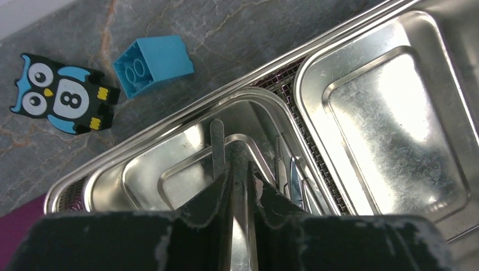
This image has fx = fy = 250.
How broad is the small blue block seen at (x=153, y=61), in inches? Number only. 1.3
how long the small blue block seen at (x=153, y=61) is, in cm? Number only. 6.2
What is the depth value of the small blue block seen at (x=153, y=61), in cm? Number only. 17.4
